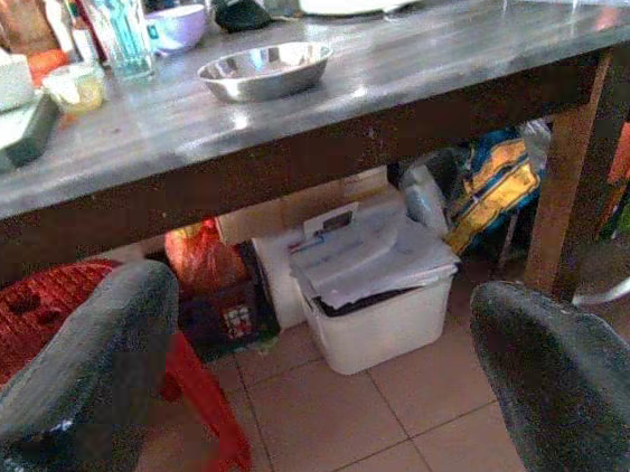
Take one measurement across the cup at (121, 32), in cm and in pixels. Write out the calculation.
Actual span ≈ 6.7 cm
Edge pixels: (98, 38), (145, 28)
Span in pixels = √((145 − 98)² + (38 − 28)²) = 48 px
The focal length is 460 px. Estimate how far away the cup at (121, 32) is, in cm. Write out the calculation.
Distance from the camera = focal length × actual span ÷ span in pixels = 460 × 6.7 ÷ 48 = 64.2 cm
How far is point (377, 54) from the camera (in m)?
0.562
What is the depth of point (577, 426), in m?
0.066
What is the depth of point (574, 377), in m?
0.068
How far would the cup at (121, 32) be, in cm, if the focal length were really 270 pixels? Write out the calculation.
Distance from the camera = focal length × actual span ÷ span in pixels = 270 × 6.7 ÷ 48 = 37.7 cm
